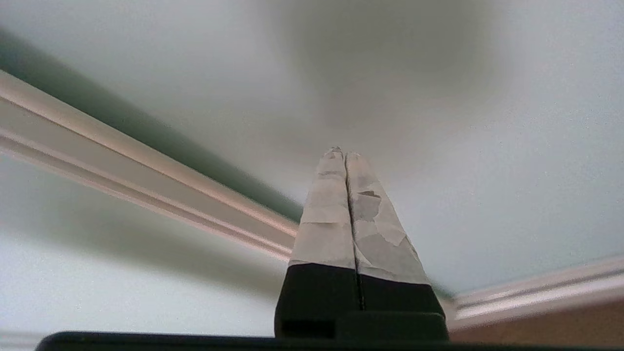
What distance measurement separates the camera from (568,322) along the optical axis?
0.60 m

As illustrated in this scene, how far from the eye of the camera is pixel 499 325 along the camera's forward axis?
25.64 inches

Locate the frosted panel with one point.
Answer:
[512, 146]

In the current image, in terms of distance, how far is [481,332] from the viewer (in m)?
0.66

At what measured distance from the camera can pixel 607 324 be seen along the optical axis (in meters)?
0.56

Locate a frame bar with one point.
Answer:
(146, 188)
